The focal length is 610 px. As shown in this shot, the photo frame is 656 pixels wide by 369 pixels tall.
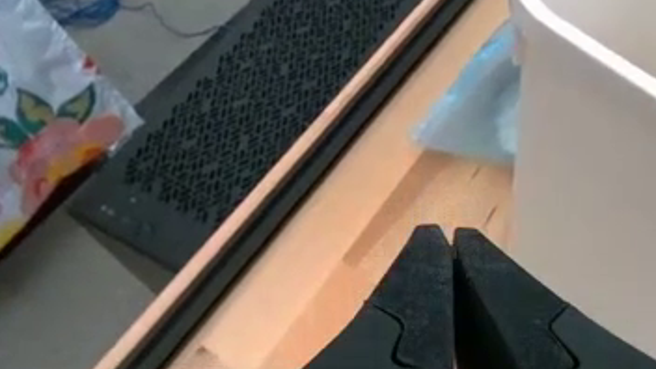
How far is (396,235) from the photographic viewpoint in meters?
0.46

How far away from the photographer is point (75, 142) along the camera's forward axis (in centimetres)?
130.5

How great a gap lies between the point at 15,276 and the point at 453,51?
1236mm

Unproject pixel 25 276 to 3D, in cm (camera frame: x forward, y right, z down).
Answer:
(142.6, -65.8, 20.0)

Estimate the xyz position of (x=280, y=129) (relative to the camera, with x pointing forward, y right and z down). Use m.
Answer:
(0.847, -0.062, -0.077)

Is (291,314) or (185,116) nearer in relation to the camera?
(291,314)

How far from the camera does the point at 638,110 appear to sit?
0.15 metres

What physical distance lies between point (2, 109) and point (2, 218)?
240 millimetres

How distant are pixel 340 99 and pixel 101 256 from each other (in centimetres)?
105.6

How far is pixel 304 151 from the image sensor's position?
49.2cm

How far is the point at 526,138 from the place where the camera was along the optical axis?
21.5 cm

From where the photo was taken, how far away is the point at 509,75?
437 mm

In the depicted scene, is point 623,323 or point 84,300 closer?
point 623,323

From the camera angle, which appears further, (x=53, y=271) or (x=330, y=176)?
(x=53, y=271)

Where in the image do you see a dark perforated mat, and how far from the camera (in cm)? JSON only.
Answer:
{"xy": [269, 73], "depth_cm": 90.3}

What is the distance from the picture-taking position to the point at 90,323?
4.402 ft

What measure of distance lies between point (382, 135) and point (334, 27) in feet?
1.56

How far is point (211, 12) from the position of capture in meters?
1.86
